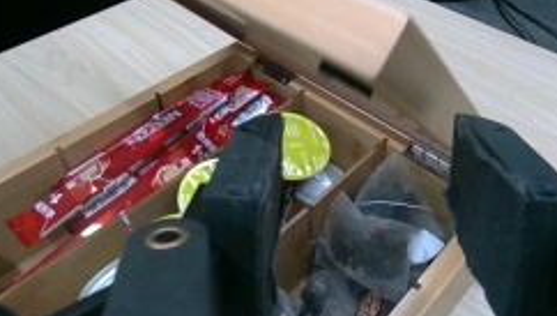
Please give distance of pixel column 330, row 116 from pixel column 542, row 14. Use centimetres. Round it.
Straight line: 176 centimetres.
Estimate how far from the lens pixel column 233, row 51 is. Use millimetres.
That's 374 millimetres.
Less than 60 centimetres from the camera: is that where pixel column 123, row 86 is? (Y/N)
Y
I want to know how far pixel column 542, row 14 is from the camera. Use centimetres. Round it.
173 centimetres.
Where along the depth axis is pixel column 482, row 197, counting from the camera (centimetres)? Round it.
Roughly 8 centimetres from the viewpoint.
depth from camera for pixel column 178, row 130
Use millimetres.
I'd estimate 310 millimetres.
